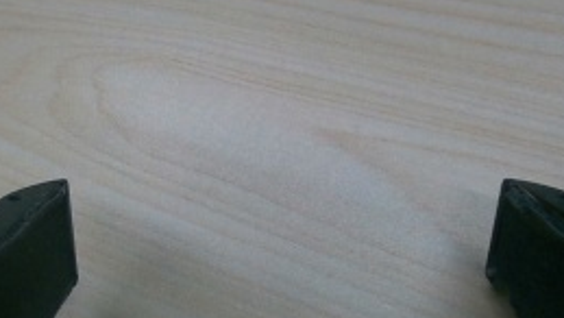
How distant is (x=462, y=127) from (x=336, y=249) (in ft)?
0.15

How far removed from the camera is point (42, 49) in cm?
14.5

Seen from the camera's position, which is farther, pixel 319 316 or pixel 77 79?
pixel 77 79

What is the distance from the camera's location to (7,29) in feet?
0.49

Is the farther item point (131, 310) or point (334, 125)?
point (334, 125)

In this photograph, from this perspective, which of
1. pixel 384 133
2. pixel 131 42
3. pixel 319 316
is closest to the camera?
pixel 319 316

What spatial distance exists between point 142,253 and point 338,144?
0.06 meters

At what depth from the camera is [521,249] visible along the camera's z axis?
8.1 cm

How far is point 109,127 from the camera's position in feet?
0.42

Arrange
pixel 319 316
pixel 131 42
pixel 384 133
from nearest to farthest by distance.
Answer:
pixel 319 316 < pixel 384 133 < pixel 131 42

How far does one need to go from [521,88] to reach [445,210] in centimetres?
4.3

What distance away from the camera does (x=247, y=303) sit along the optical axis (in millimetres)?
102

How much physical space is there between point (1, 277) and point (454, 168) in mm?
99

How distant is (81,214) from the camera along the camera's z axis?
0.12 metres

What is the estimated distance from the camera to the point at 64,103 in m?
0.13

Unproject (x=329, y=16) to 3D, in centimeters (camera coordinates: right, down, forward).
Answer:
(1.4, -4.3, 14.6)

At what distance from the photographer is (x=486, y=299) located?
102mm

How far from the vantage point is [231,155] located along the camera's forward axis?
0.401 ft

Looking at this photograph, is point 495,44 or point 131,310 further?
point 495,44

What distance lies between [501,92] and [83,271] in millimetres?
115

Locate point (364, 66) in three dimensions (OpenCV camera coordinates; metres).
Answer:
(0.023, -0.026, 0.135)

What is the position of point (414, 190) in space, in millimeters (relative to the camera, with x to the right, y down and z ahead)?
(31, 8, 115)
